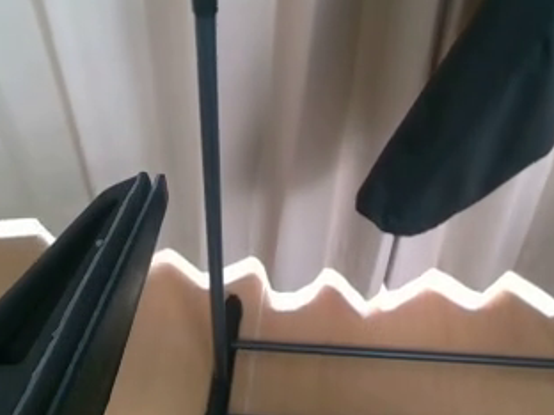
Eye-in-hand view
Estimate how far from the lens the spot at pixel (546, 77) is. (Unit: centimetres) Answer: roughly 44 centimetres
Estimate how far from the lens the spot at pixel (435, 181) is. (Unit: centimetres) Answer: roughly 50 centimetres
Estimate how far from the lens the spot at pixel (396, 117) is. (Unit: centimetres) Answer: roughly 102 centimetres
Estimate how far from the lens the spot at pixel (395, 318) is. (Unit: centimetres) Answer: roughly 133 centimetres
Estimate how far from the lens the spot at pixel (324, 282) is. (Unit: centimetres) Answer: roughly 139 centimetres
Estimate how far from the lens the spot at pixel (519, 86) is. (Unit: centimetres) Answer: roughly 44 centimetres
